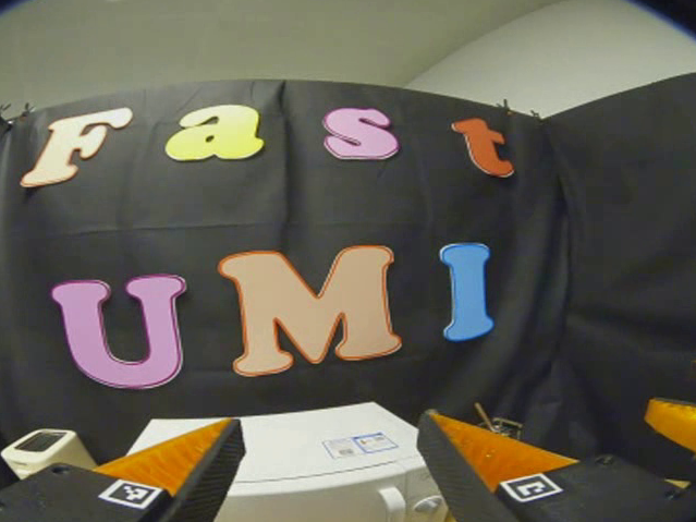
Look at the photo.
Of point (134, 331) and point (378, 206), which sits deeper in the scene? Reply in plain English.
From the camera's viewpoint, the farther of point (134, 331) and point (378, 206) is point (378, 206).
Judging by depth only, is point (308, 130) nearer to the viewer than point (190, 471)? True or false?
false
Checking: how far is point (52, 294) from my camera right now, in centimeters? Reply in plain English.
Measured from the camera, point (52, 294) is 46.0 cm away.
Estimate how far from the lens point (385, 318) is. [centimeters] Reply in plain English.
In this image, the depth of point (385, 318) is roughly 65.0 cm.
Quick sanity check: point (398, 234) more than 91 cm out from the camera? True or false?
false
What distance is there between point (190, 471) and point (398, 234), in centimeters? Reply in plain English.
Measured point to point, point (190, 471) and point (398, 234) are 64.5 cm apart.
How far is point (385, 318) from point (378, 206), in centimeters? Reply in plain English.
As the crow flies, point (385, 318) to point (378, 206) is 24.9 cm.
